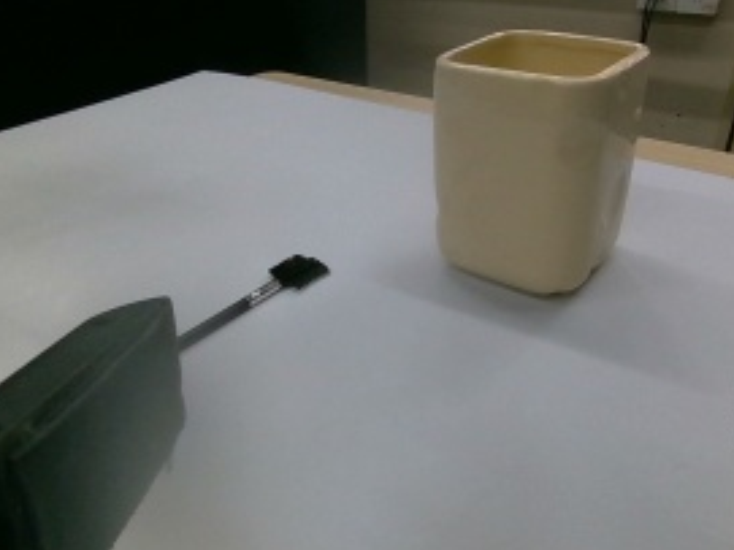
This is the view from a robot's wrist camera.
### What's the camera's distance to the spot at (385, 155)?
46.5 cm

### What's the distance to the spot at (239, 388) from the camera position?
25.5 cm

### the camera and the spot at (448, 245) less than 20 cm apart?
no

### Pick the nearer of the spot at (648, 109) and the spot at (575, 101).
the spot at (575, 101)

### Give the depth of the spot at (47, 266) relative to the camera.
35.5 cm

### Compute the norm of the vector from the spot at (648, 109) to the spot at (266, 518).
151.8 cm

